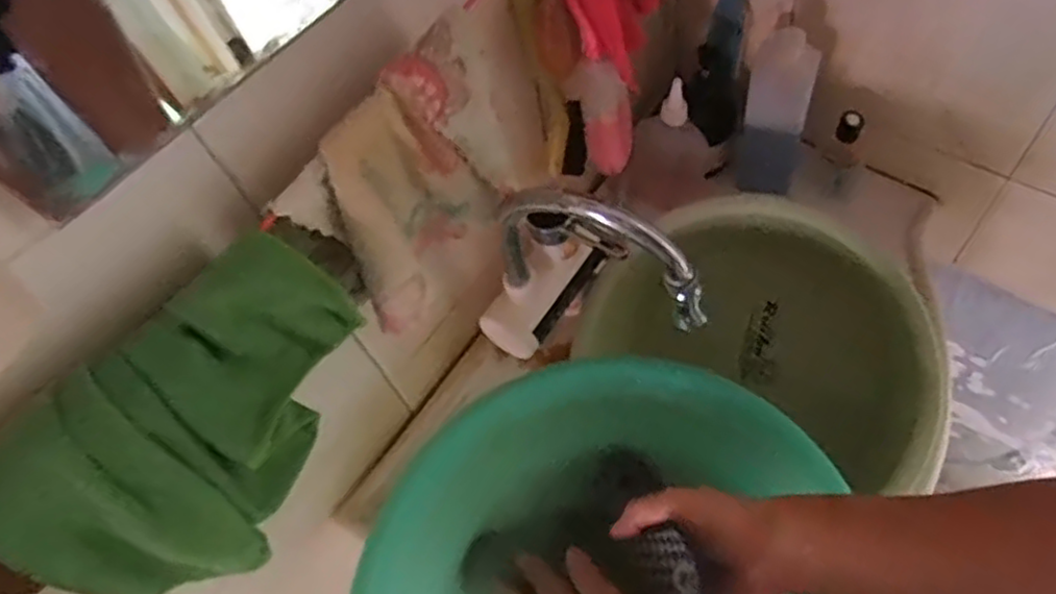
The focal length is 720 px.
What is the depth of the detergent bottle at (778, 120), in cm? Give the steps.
Edge pixels: (794, 25), (756, 192)
Actual size ≈ 17.5 cm
Apparent size = √((794 − 756)² + (192 − 25)²) = 171 px
Depth = focal length × actual size / apparent size = 720 × 17.5 / 171 = 73.7 cm
